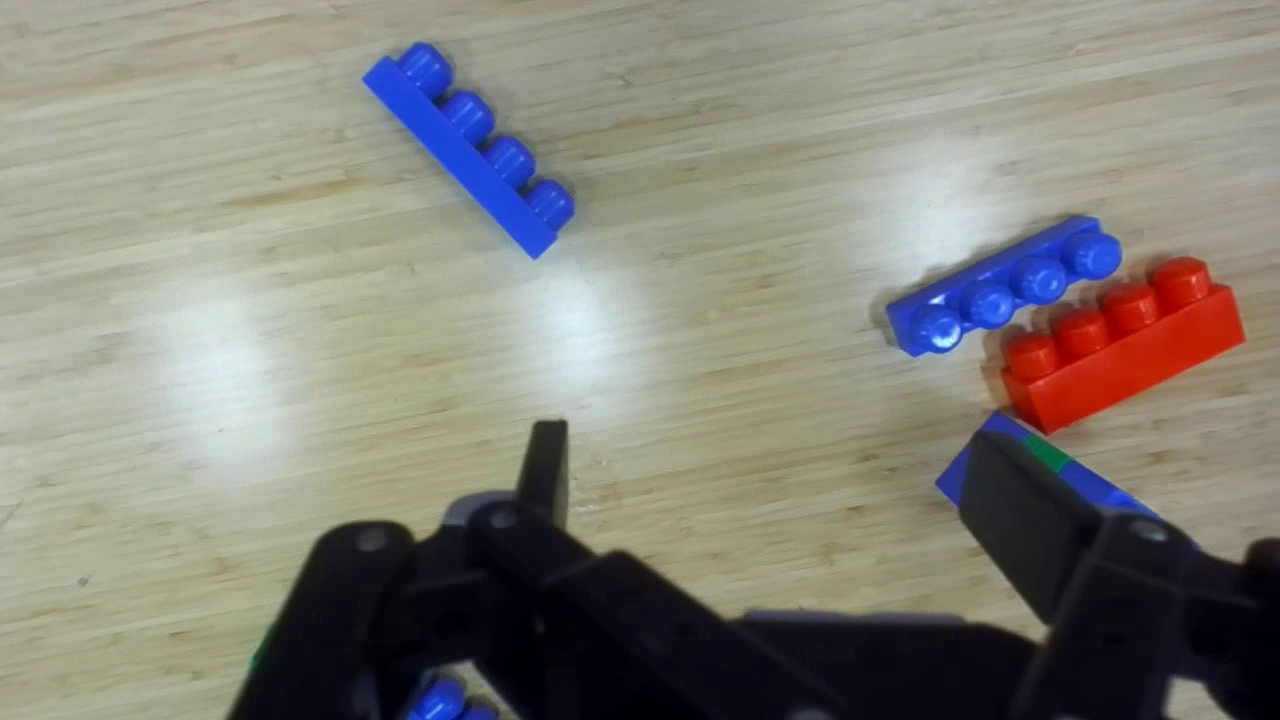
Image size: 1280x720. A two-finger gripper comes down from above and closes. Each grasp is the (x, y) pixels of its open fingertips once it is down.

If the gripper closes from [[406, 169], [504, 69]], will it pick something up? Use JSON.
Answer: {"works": true}

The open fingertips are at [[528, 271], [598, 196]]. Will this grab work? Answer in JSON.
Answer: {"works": false, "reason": "slips"}

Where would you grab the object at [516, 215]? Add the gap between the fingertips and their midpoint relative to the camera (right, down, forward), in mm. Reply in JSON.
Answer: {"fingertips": [[444, 185], [520, 111]], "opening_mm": 59, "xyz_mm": [-88, -119, 408]}

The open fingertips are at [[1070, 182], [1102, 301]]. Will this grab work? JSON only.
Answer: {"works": false, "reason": "off_balance"}

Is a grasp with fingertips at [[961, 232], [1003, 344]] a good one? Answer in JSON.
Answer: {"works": true}

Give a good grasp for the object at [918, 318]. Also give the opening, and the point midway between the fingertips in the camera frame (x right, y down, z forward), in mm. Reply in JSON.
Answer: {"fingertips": [[969, 237], [1010, 331]], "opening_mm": 67, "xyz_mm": [214, -47, 448]}

